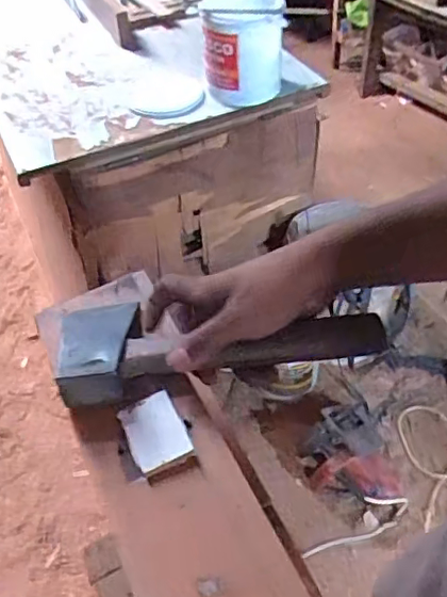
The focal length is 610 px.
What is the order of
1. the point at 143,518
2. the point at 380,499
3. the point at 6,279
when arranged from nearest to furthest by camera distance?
the point at 143,518
the point at 380,499
the point at 6,279

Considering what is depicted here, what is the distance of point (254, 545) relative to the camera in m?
0.413

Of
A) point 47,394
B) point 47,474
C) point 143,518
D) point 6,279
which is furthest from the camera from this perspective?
point 6,279

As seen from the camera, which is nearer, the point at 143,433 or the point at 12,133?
the point at 143,433

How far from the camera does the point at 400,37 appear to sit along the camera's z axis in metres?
2.351

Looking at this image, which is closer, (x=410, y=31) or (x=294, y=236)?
(x=294, y=236)

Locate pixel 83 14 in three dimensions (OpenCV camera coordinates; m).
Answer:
(-0.370, -0.749, 1.613)

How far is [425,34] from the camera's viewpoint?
2298 mm

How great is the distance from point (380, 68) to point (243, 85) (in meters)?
1.488

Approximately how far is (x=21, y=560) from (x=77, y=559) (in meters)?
0.127

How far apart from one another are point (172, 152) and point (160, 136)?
1.79 inches

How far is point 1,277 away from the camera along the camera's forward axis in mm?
2069

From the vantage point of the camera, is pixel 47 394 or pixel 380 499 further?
pixel 47 394

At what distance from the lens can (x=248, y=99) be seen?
1341mm

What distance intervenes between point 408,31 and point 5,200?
161.9 cm

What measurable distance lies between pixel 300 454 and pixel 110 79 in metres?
0.986

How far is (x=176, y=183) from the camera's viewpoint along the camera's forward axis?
138.6cm

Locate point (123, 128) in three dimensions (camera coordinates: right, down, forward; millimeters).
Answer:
(-214, -364, 1310)

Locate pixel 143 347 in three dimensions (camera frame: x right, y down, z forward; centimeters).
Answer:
(-6.7, 4.0, 51.1)

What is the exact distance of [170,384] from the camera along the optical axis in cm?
50.2

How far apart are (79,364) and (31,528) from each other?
112.1 centimetres

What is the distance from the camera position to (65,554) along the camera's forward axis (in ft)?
4.537

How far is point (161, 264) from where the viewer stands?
159.6 cm
